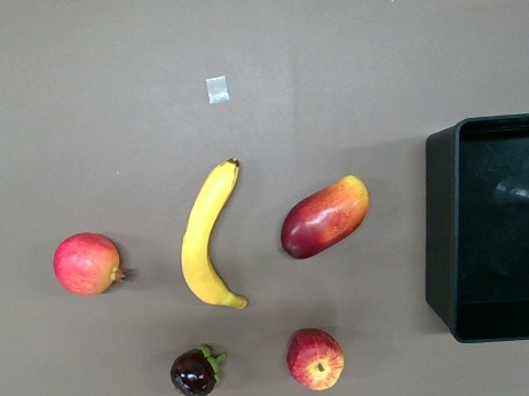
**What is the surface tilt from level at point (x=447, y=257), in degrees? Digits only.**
87

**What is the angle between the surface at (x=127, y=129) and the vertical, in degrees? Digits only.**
90

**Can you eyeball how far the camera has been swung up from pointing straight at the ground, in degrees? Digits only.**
5

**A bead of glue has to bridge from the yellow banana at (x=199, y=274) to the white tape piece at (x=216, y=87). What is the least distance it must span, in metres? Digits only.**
0.070

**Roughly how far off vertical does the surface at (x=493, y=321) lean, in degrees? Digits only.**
2

